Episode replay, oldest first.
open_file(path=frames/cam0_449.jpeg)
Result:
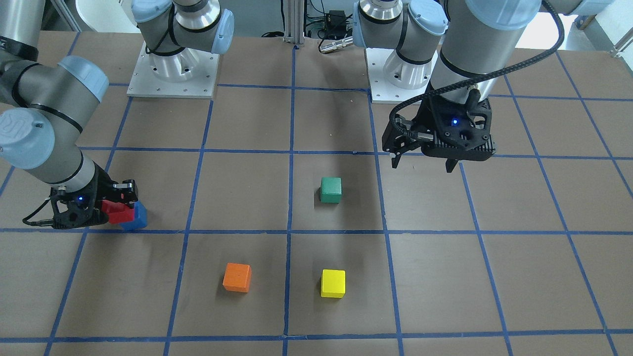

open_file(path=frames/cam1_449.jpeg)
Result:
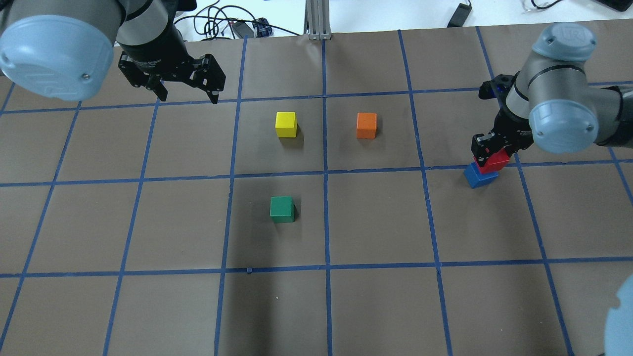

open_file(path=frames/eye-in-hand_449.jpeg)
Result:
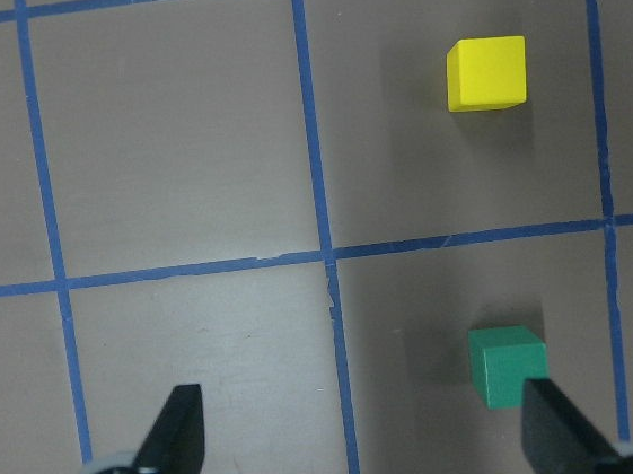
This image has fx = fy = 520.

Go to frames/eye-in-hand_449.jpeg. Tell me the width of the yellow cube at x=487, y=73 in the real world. 63 mm.
